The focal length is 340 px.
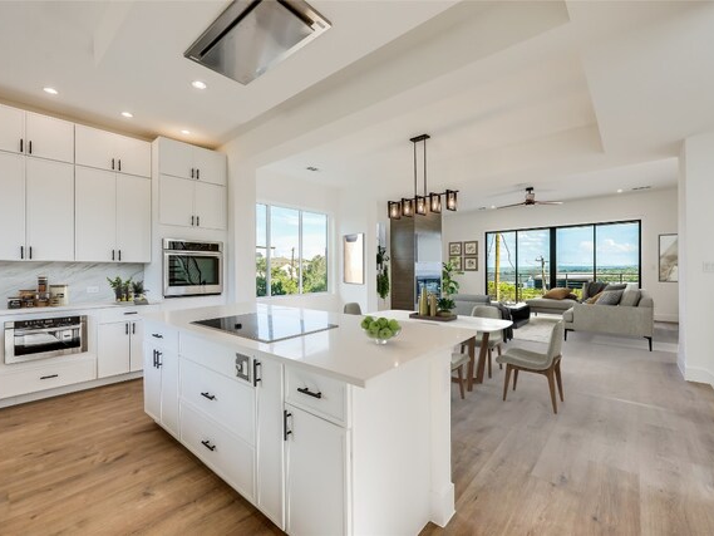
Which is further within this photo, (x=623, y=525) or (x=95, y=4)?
(x=95, y=4)

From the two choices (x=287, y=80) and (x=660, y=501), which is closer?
(x=660, y=501)

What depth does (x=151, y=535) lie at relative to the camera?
1.59m

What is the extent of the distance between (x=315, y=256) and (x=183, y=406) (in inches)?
179

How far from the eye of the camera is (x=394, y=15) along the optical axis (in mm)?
1971

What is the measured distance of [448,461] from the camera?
1.76 m

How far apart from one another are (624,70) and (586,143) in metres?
1.96

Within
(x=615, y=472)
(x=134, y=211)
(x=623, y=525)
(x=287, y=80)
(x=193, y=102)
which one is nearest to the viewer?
(x=623, y=525)

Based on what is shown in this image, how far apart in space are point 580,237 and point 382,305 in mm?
5592

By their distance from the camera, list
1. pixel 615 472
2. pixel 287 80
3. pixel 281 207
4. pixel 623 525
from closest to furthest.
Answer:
pixel 623 525
pixel 615 472
pixel 287 80
pixel 281 207

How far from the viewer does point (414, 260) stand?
24.5 feet

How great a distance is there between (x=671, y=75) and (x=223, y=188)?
449 cm

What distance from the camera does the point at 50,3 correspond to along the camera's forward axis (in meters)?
2.13

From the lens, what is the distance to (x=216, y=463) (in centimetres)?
196

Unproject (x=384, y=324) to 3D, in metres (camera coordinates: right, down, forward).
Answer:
(0.13, 0.27, 1.66)

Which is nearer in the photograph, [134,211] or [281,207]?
[134,211]

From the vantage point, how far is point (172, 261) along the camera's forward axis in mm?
3973

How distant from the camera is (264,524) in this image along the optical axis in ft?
5.49

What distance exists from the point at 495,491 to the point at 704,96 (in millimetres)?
3371

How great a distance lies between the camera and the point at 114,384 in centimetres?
366

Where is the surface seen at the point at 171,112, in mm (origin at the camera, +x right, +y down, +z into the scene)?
(-1924, -1606, 3474)

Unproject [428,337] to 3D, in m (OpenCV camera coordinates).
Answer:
(0.37, 0.36, 1.80)

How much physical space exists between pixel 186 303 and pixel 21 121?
2355mm
